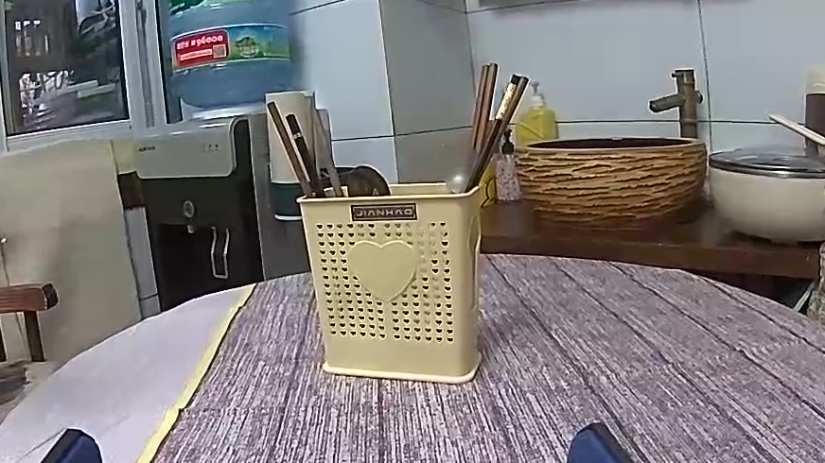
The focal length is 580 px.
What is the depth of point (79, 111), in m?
1.177
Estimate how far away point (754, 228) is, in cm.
72.3
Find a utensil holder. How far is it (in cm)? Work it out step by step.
Pixel: (391, 263)
Edge pixels: (313, 282), (476, 282)
Size in the image = 476 − 313 = 163 px
True size ≈ 13.4 cm
Distance = focal length × true size ÷ size in the image = 580 × 13.4 ÷ 163 = 47.7 cm
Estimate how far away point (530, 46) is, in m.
1.286
